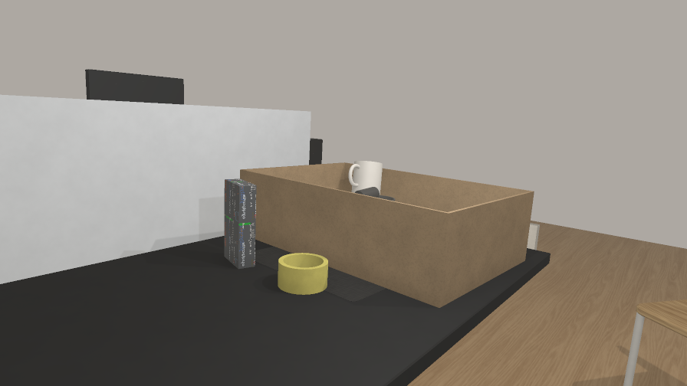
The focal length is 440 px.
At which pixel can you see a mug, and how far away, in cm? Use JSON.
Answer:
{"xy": [366, 175], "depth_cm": 123.1}

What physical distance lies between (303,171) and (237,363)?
2.544 ft

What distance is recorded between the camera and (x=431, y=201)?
122.3 cm

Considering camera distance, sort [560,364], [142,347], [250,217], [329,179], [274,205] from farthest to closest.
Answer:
[560,364] → [329,179] → [274,205] → [250,217] → [142,347]

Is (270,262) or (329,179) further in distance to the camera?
(329,179)

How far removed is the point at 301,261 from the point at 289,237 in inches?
6.48

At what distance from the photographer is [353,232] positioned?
89.7 cm

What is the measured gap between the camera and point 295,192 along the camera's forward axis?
1004 millimetres

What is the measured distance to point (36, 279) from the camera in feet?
2.649

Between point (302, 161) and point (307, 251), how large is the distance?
26.72 inches

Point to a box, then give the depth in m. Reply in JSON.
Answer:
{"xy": [240, 223], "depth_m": 0.894}

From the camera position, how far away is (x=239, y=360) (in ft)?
1.912

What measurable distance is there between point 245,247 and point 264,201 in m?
0.197

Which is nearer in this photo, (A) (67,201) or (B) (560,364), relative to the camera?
(A) (67,201)

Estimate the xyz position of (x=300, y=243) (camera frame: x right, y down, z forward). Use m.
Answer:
(-0.097, 0.116, 1.008)

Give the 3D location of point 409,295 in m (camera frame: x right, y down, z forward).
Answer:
(0.122, 0.188, 0.816)

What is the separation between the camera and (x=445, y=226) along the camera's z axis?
752 millimetres

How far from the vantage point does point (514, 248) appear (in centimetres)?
100.0

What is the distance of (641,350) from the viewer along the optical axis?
2.308 m
